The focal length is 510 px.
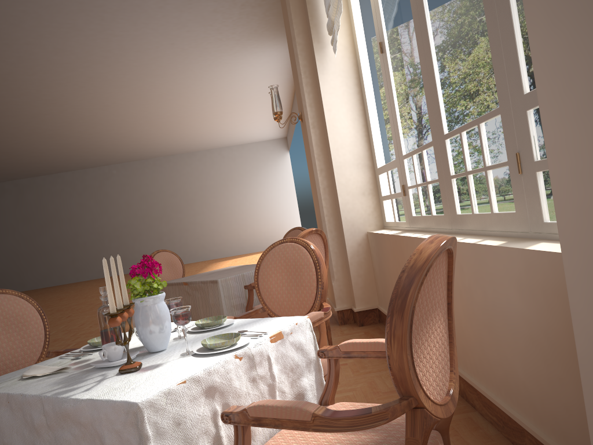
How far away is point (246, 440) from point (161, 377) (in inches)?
10.8

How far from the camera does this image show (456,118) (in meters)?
2.46

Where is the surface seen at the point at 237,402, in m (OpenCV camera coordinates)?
(-0.16, 0.47, 1.39)

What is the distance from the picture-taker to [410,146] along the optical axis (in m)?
3.29

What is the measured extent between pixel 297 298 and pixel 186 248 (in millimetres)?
16948

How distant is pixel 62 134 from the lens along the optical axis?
12.8 m

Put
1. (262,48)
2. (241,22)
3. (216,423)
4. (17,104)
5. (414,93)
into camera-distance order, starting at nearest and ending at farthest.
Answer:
(216,423) → (414,93) → (241,22) → (262,48) → (17,104)

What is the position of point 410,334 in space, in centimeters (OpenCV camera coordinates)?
(23, 21, 104)

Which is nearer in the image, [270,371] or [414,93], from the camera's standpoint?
[270,371]

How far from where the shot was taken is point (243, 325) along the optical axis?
180 centimetres

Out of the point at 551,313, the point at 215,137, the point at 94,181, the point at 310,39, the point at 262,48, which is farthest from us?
the point at 94,181

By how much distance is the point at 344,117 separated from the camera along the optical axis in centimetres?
440

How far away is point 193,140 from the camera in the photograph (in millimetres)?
16513

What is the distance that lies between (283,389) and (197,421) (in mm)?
387

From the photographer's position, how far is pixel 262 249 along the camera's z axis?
19.0m

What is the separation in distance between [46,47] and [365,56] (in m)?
5.38

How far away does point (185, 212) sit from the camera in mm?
18807

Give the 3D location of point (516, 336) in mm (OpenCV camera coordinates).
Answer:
(784, 386, 1831)

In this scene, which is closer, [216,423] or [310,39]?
[216,423]

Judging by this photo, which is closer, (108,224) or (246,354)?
(246,354)

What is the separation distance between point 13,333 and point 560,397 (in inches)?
81.6

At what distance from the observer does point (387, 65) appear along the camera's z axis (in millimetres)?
3478

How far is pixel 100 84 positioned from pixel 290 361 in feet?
29.7
